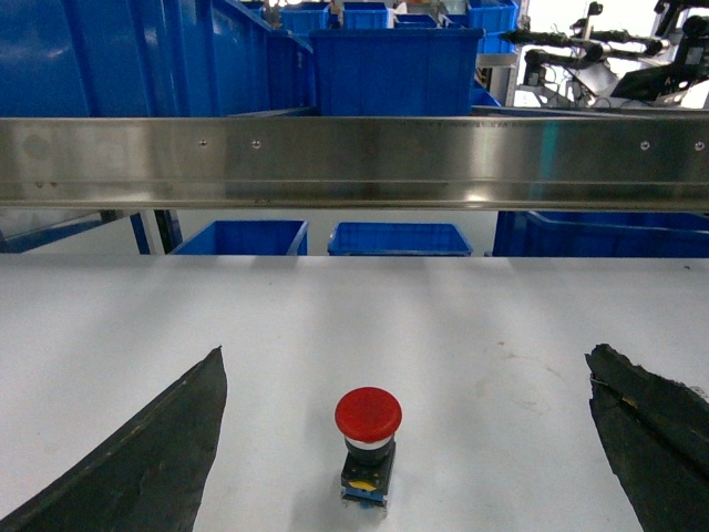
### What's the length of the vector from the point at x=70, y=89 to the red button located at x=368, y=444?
0.477 meters.

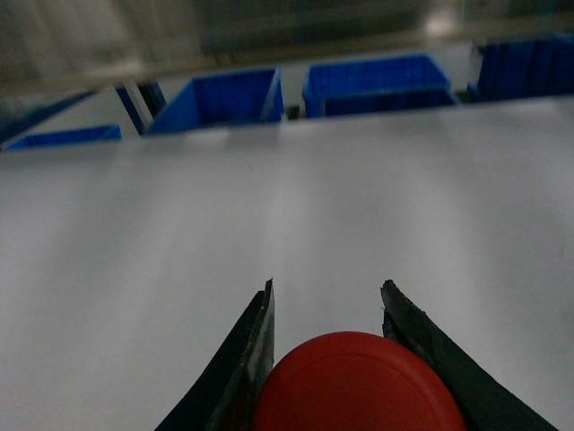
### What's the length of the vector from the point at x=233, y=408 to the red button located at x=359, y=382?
0.022 meters.

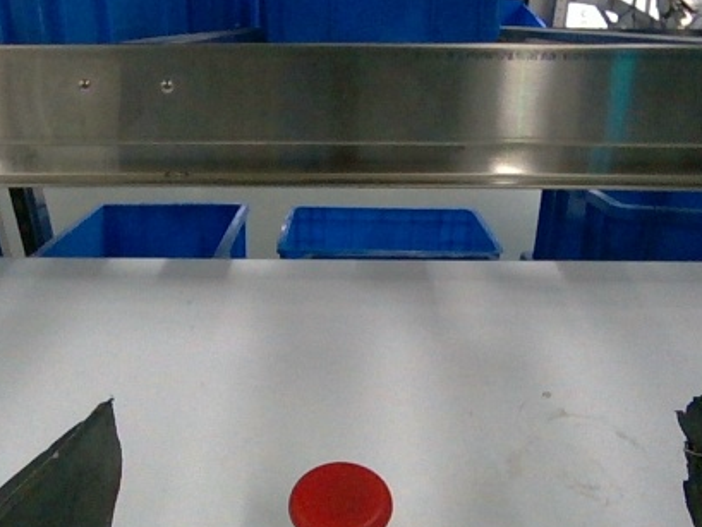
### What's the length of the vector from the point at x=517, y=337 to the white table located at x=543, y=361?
0.030 meters.

